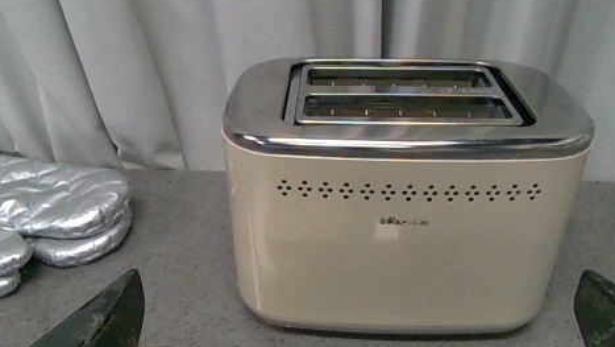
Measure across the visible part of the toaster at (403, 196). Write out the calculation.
Real span ≈ 23.4 cm
Opposite edges: (229, 196), (574, 196)
Apparent span = 574 - 229 = 345 px
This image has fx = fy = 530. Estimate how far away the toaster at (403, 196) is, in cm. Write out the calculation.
Distance = focal length * real span / apparent span = 530 * 23.4 / 345 = 35.9 cm
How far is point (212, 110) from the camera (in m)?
0.607
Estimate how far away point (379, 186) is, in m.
0.334
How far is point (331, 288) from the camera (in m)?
0.383
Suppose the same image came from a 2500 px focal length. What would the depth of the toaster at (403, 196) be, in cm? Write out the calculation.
Distance = focal length * real span / apparent span = 2500 * 23.4 / 345 = 169.6 cm
